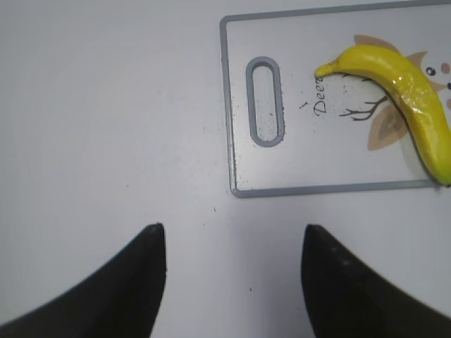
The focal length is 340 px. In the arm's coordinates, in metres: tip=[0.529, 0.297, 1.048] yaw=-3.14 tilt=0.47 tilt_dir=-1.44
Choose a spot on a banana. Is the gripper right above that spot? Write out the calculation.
Banana: at (379, 63)
Where the gripper would land: (244, 213)
Error right in the image ≈ 0.144 m
Error up in the image ≈ 0.165 m
Image right, in the arm's axes = (cos(yaw), sin(yaw)) = (cos(-3.14), sin(-3.14)) = (-1.000, -0.002)
Image up, in the arm's axes = (-sin(yaw), cos(yaw)) = (0.002, -1.000)
Move = error right × image right + error up × image up = 0.144 × (-1.000, -0.002) + 0.165 × (0.002, -1.000) = (-0.144, -0.165) m
Goal = tip + move = (0.529, 0.297) + (-0.144, -0.165) = (0.385, 0.132) m
Length of the move = √((-0.144)² + (-0.165)²) = 0.219 m
Lined up (within 0.02 m)? 0.219 ≥ 0.02, so no
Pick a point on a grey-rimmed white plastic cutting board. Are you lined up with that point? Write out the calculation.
Grey-rimmed white plastic cutting board: at (317, 144)
Where the gripper would land: (244, 213)
Error right in the image ≈ 0.084 m
Error up in the image ≈ 0.082 m
Image right, in the arm's axes = (cos(yaw), sin(yaw)) = (cos(-3.14), sin(-3.14)) = (-1.000, -0.002)
Image up, in the arm's axes = (-sin(yaw), cos(yaw)) = (0.002, -1.000)
Move = error right × image right + error up × image up = 0.084 × (-1.000, -0.002) + 0.082 × (0.002, -1.000) = (-0.084, -0.082) m
Goal = tip + move = (0.529, 0.297) + (-0.084, -0.082) = (0.445, 0.215) m
Length of the move = √((-0.084)² + (-0.082)²) = 0.117 m
Lined up (within 0.02 m)? 0.117 ≥ 0.02, so no
